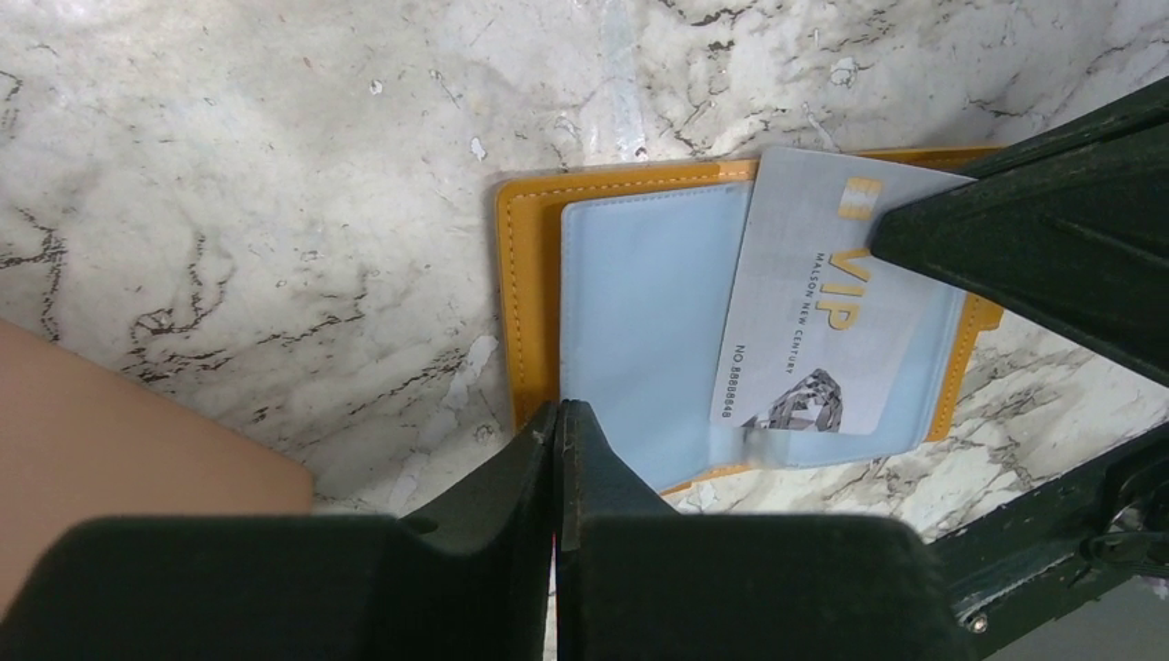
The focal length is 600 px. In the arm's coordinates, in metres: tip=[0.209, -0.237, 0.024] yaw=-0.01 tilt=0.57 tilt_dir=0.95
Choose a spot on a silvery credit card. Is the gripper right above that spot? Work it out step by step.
Silvery credit card: pixel (826, 303)
Where the gripper would land: (544, 386)
Error right in the picture ≈ 0.083 m
Error up in the picture ≈ 0.017 m
Picture right, in the arm's axes = (cos(yaw), sin(yaw)) = (cos(-0.01), sin(-0.01)) = (1.000, -0.010)
Picture up, in the arm's axes = (-sin(yaw), cos(yaw)) = (0.010, 1.000)
Move = error right * picture right + error up * picture up = 0.083 * (1.000, -0.010) + 0.017 * (0.010, 1.000) = (0.083, 0.016) m
New position = tip + move = (0.209, -0.237) + (0.083, 0.016) = (0.292, -0.221) m
Distance to move = sqrt(0.083^2 + 0.016^2) = 0.085 m
Lined up (within 0.02 m)? 0.085 >= 0.02, so no
